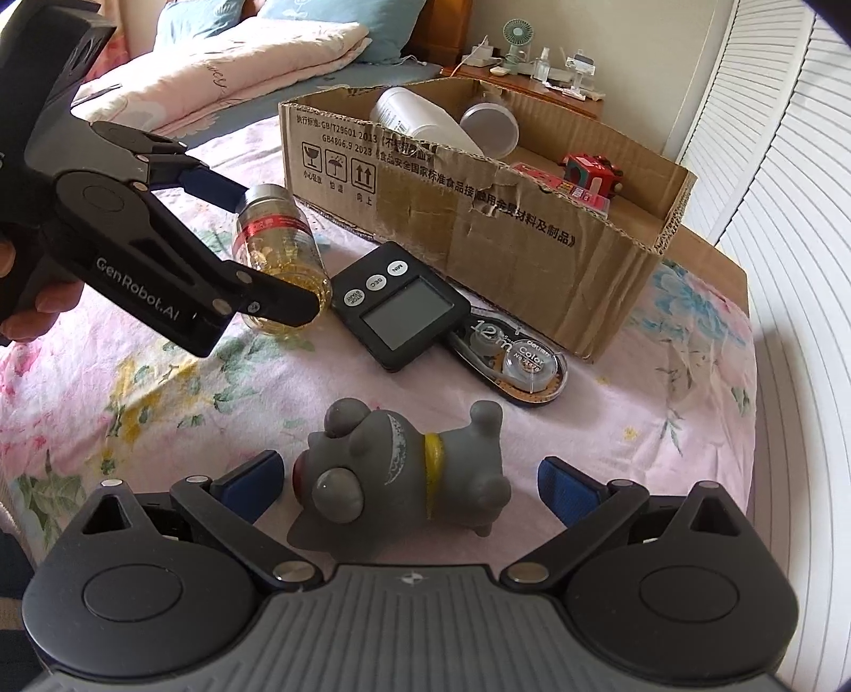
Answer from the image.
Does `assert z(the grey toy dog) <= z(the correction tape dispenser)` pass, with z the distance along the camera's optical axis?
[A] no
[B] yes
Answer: [B] yes
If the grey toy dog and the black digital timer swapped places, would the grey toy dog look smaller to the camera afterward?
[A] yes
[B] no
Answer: [A] yes
